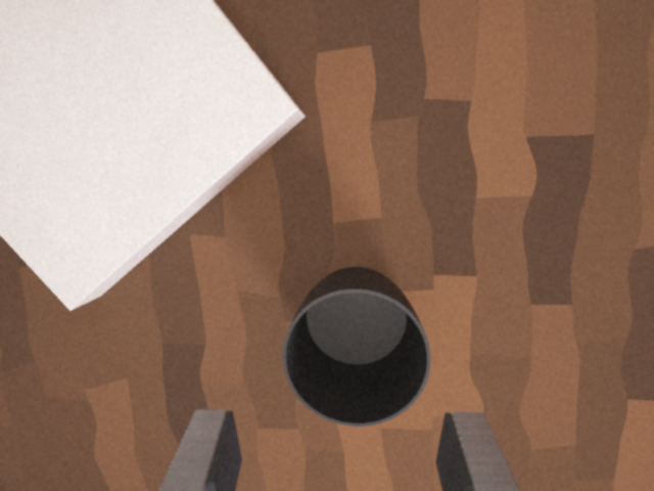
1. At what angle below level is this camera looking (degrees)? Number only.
78
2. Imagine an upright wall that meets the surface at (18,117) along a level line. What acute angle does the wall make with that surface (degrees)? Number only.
90
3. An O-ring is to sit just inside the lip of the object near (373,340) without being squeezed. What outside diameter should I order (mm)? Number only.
63
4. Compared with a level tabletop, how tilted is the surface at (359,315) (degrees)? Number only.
0
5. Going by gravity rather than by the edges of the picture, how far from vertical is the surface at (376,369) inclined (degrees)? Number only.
7
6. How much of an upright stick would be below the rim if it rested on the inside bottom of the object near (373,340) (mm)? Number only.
51
